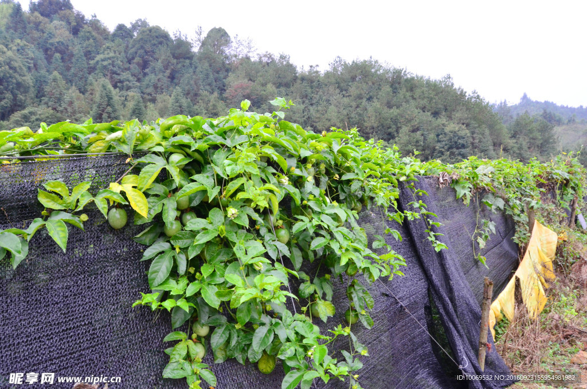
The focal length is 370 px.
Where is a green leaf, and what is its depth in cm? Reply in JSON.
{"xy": [160, 268], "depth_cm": 125.9}
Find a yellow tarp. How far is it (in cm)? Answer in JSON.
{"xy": [529, 276], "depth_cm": 313.6}
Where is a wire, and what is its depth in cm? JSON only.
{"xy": [424, 329], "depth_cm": 215.2}
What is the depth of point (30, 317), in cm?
116.4
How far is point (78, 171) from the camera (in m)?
1.258
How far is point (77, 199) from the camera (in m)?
1.238
